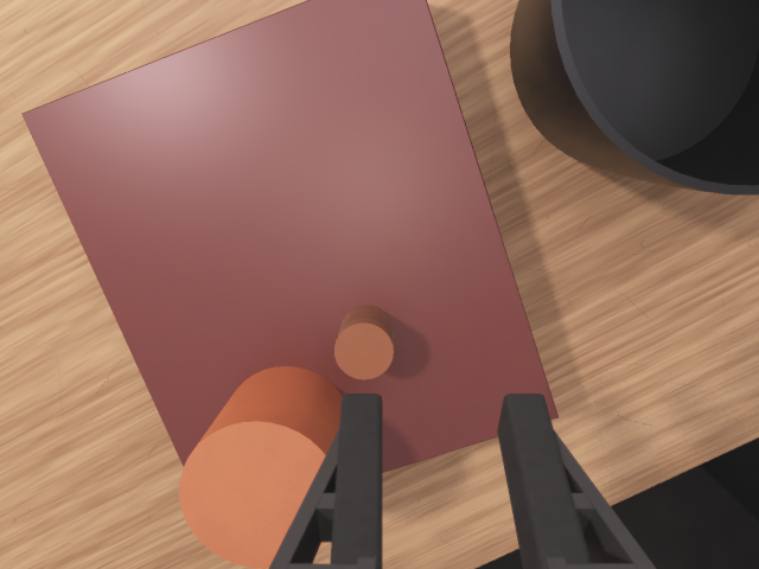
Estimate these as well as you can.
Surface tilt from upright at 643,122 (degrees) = 90
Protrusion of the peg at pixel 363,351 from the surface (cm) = 2.5
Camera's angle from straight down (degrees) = 11
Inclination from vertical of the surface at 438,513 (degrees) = 90
